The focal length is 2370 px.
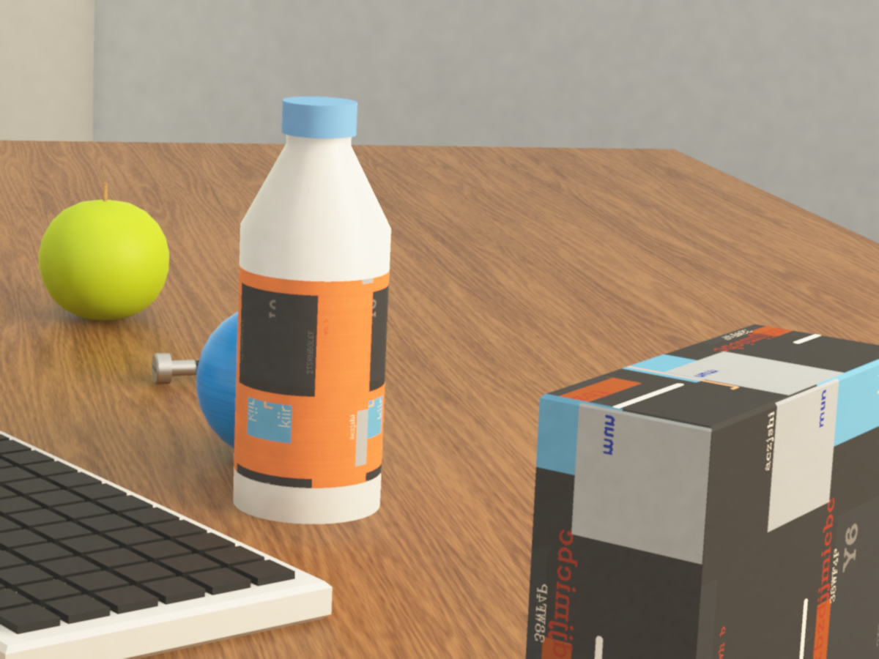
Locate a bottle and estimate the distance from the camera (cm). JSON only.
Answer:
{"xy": [312, 328], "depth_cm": 94.0}

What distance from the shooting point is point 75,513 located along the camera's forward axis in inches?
35.43

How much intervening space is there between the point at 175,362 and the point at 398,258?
0.383m

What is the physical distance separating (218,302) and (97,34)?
3233mm

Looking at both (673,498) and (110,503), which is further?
(110,503)

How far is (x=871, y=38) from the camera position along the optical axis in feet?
11.588

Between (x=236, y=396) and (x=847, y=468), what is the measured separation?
1.699 feet

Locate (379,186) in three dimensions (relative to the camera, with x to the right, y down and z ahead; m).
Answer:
(-0.047, -0.111, 1.832)

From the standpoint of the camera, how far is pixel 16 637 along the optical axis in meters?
0.773

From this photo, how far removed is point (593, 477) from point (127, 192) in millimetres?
1340

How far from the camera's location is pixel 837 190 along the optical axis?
3602 mm

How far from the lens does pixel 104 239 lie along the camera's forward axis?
128.1cm

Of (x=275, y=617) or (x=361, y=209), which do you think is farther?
(x=361, y=209)

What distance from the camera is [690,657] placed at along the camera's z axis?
43.5 cm

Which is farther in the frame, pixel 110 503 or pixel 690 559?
pixel 110 503

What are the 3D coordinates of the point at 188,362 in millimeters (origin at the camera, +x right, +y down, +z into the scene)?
(-125, 17, 1178)

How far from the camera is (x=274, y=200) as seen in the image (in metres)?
0.943

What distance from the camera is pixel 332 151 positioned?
0.944 meters
